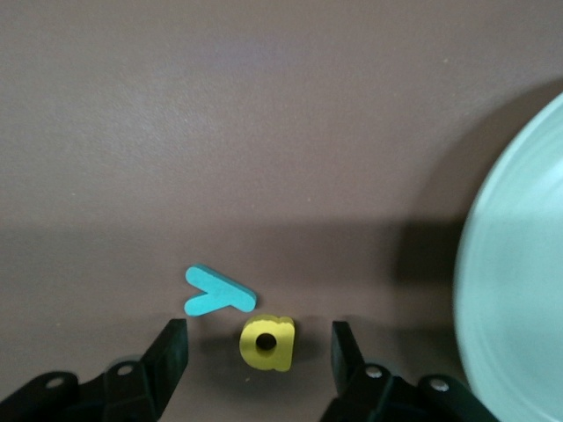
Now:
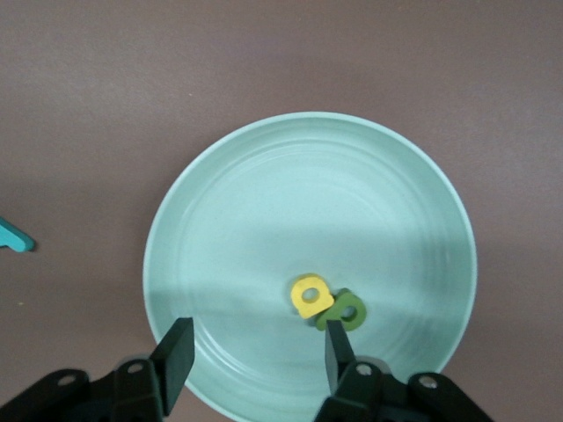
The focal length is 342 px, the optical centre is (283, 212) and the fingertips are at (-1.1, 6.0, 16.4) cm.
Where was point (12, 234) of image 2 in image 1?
[238, 290]
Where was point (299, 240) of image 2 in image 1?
out of view
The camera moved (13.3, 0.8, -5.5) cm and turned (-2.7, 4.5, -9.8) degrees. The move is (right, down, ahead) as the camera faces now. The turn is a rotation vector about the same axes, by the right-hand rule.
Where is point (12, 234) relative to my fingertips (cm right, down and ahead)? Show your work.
Same point in image 1: (238, 290)
Lens distortion: small
Corrected for the turn = (238, 290) rotated by (2.7, -4.5, 9.8) degrees = (200, 263)
Shift in x = 200 − 12 = 188 px
Pixels from centre = 200 − 283 = -83 px
Depth = (focal length × move right − pixels from centre × move ahead) / shift = (342 × 13.3 − (-83) × (-5.5)) / 188 = (4548.6 − 456.5) / 188 = 4092.1 / 188 = 21.8 cm
Right of the camera ≈ -17.5 cm
Down from the camera ≈ 1.4 cm
From the fingertips = (right, down, depth) − fingertips = (-17.5, 1.4, 21.8) − (-1.1, 6.0, 16.4) = (-16.4, -4.6, 5.4) cm
Between the fingers? no
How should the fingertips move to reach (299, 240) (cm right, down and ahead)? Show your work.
Same point in image 1: out of view, so can't triangulate
Estimated depth ≈ 22.0 cm
Right of the camera = (x − centre x) × depth / focal length = (299 − 283) × 22.0 / 342 = 1.0 cm
Down from the camera = (y − centre y) × depth / focal length = (240 − 212) × 22.0 / 342 = 1.8 cm
From the fingertips = (right, down, depth) − fingertips = (1.0, 1.8, 22.0) − (-1.1, 6.0, 16.4) = (2.1, -4.2, 5.6) cm
Between the fingers? no
